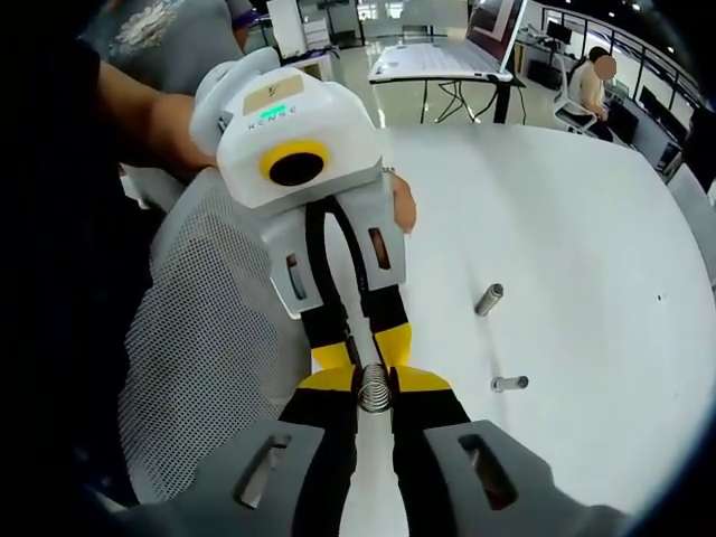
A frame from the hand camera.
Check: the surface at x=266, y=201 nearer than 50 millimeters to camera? no
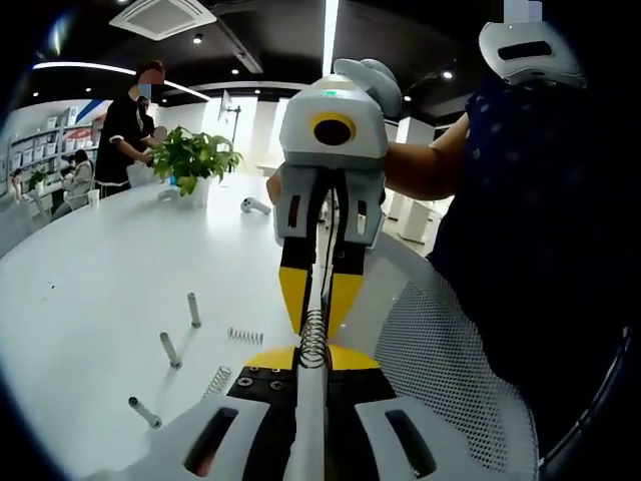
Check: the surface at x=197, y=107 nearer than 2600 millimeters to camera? no
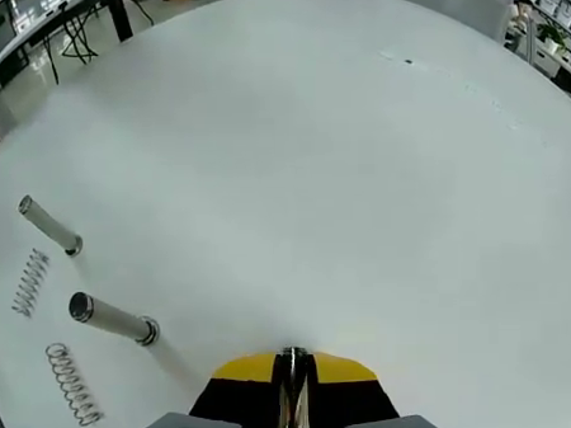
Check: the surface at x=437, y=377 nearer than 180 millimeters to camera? yes
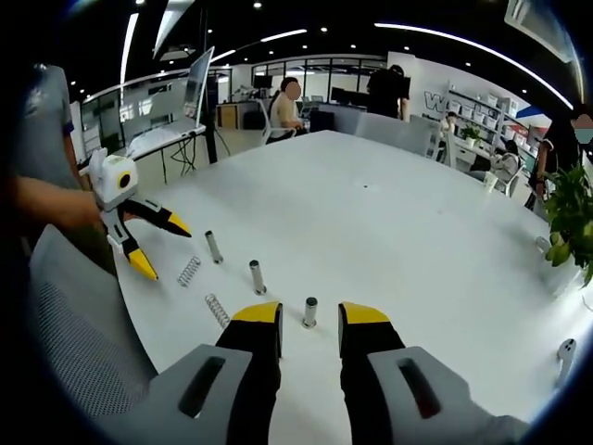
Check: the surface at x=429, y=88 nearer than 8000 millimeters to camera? yes
